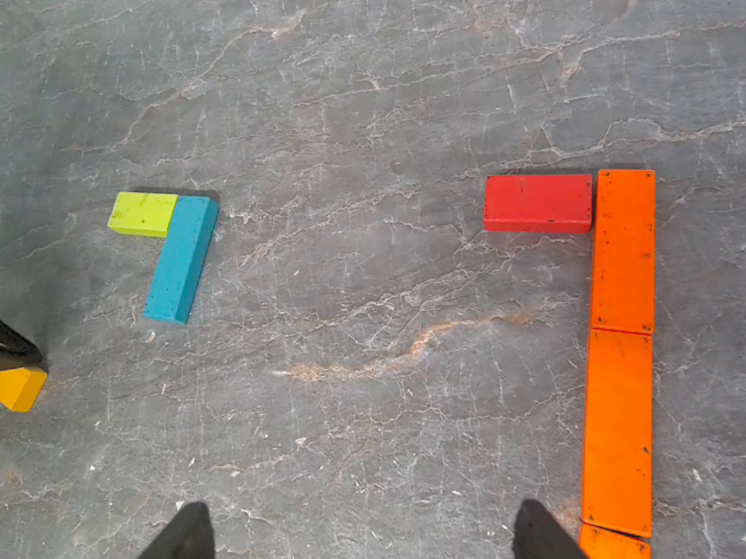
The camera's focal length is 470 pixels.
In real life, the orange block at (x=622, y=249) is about 8.8 cm long.
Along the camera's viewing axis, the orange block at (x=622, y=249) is 25.8 cm out.
